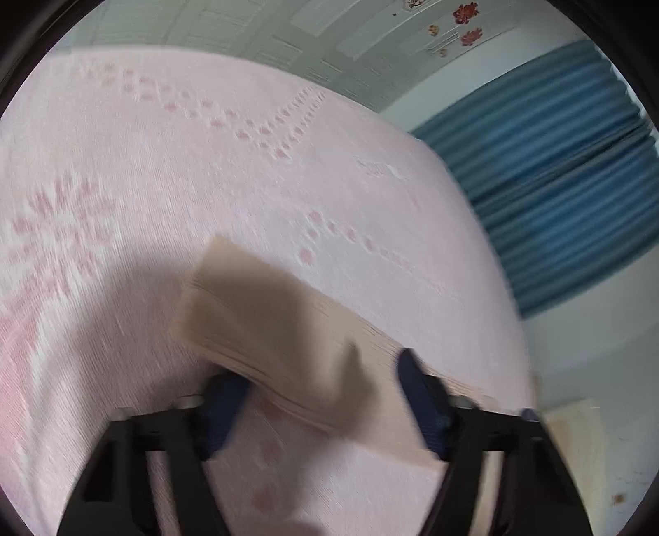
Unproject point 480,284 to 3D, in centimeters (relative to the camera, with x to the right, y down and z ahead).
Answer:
(38.0, -0.4, 54.8)

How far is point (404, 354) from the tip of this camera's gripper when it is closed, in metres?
0.043

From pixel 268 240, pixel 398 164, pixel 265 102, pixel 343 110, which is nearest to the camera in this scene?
pixel 268 240

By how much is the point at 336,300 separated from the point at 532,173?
2.160 metres

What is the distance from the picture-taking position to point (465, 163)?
1632 millimetres

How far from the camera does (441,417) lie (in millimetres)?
70

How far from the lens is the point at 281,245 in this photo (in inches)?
5.80

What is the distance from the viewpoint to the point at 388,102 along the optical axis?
1753 mm

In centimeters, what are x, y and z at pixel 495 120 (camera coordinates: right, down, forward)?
(131.5, -128.9, 133.6)

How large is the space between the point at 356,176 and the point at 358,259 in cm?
12.7

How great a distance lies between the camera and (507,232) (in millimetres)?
1616

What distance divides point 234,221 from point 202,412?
10.1 cm

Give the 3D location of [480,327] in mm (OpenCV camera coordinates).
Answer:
(281, 75, 402)

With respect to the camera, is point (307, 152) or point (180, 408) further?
point (307, 152)

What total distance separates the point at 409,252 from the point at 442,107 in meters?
2.121

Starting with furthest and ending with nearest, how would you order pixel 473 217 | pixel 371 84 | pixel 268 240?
pixel 371 84
pixel 473 217
pixel 268 240

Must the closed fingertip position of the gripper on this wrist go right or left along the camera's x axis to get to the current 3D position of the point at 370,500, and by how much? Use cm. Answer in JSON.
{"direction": "right", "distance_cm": 2.7}

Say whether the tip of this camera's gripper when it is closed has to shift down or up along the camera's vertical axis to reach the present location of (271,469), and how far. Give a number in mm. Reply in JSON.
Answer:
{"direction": "down", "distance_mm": 45}

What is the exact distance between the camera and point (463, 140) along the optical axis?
5.117 feet

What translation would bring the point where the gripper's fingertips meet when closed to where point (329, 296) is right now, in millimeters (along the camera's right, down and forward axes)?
(2, -29, 28)

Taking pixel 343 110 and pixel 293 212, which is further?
pixel 343 110

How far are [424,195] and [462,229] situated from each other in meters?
0.272

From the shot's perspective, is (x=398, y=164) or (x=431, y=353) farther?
(x=398, y=164)

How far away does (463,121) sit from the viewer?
4.872 feet

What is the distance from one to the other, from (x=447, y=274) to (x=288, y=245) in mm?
299

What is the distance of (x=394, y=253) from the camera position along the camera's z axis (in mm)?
254

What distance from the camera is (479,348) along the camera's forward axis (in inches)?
14.10
